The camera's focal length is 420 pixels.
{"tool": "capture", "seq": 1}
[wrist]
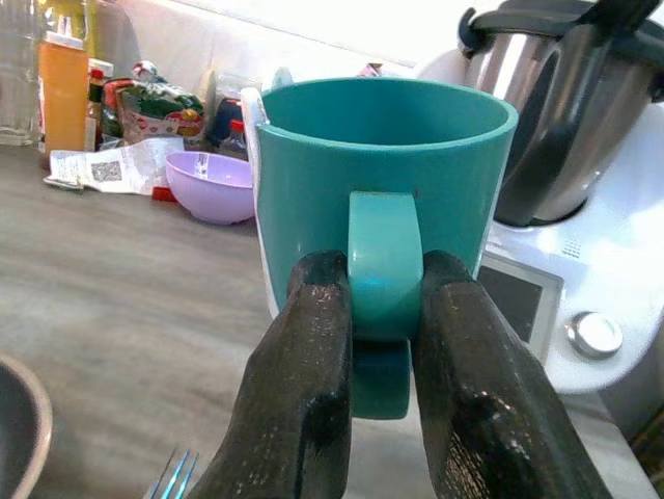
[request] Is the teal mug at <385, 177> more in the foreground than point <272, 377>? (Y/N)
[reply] N
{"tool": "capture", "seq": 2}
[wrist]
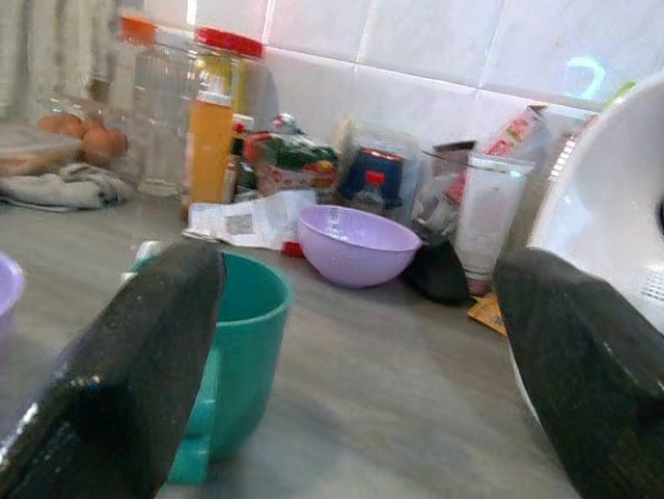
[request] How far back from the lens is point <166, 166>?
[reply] around 63.6 centimetres
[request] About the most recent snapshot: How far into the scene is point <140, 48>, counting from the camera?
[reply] around 76.5 centimetres
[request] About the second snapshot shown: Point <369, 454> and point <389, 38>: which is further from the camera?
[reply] point <389, 38>
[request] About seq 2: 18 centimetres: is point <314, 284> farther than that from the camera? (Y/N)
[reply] Y
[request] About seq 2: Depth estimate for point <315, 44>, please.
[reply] around 67.3 centimetres
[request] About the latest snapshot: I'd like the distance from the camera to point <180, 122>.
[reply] around 63.6 centimetres
